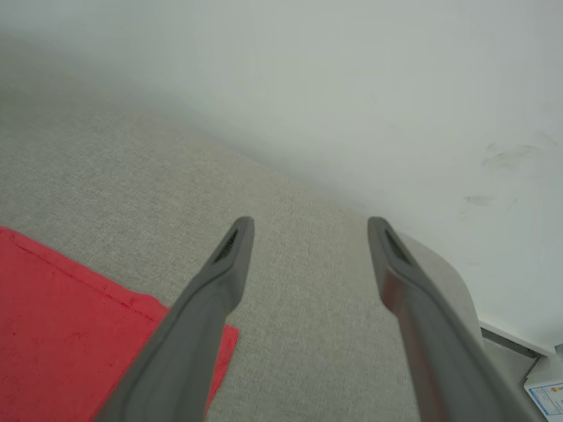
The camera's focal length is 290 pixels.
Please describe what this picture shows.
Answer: The picture shows two dark gripper fingers above a grey surface, with a piece of red fabric at the lower left, a white wall behind, and part of a pale object with a printed label at the lower right.
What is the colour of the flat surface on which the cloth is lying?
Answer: Grey
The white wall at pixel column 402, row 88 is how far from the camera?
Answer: Approximately 41.2 centimeters
